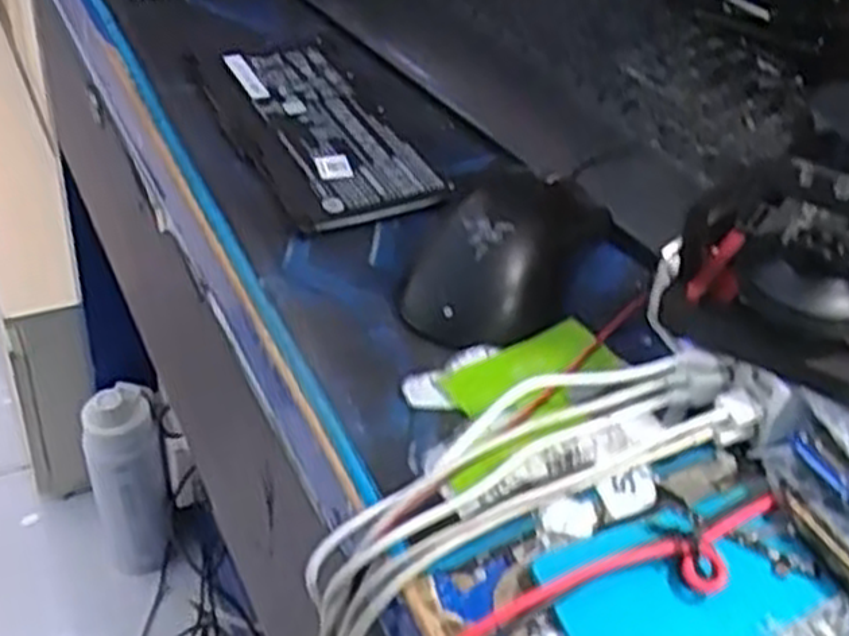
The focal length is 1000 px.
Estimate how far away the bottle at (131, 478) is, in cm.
114.5
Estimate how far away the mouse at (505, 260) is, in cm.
45.9
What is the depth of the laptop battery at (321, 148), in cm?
54.9
